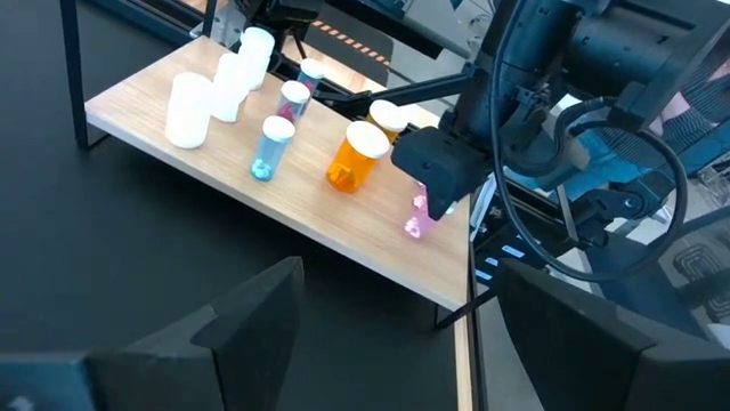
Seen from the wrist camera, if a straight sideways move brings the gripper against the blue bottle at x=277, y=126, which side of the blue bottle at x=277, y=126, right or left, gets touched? right
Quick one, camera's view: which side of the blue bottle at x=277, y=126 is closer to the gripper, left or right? right
